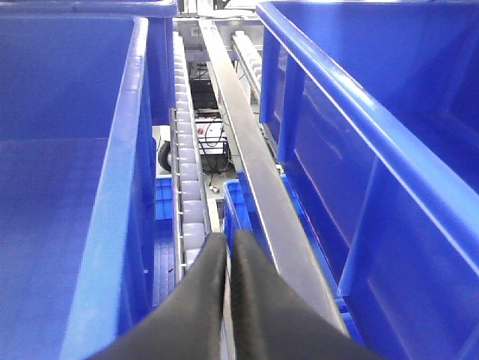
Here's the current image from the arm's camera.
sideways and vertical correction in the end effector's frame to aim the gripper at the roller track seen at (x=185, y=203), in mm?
left: 47, down: 128

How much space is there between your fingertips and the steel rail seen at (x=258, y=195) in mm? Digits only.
219

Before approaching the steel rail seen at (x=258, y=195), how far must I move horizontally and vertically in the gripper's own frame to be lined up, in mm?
right: 28, down: 80

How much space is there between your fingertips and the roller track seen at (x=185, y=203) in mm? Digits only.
310

